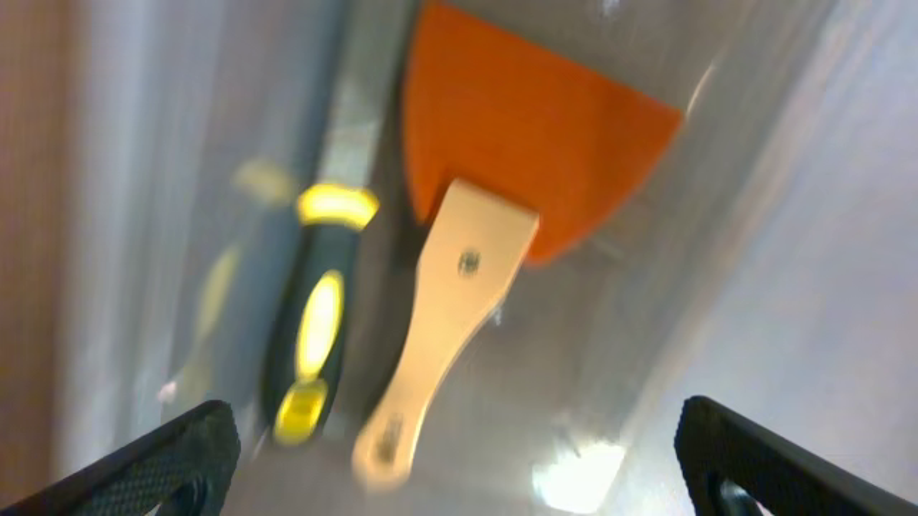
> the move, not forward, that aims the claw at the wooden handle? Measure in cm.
Shift 0.8 cm right and 0.9 cm up.
